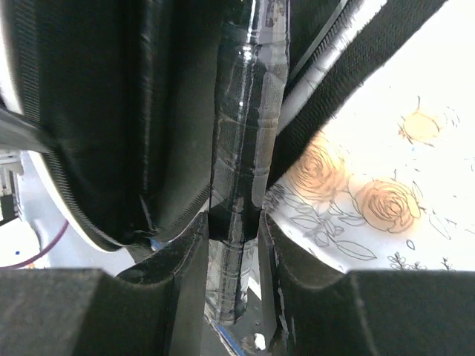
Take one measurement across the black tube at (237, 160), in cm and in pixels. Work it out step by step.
Real size ≈ 2.4 cm
Edges: (213, 158), (270, 163)
Size in pixels = √((270 - 213)² + (163 - 158)²) = 57 px
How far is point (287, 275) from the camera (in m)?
0.071
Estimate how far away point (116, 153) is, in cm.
15.8
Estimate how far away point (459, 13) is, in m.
0.105
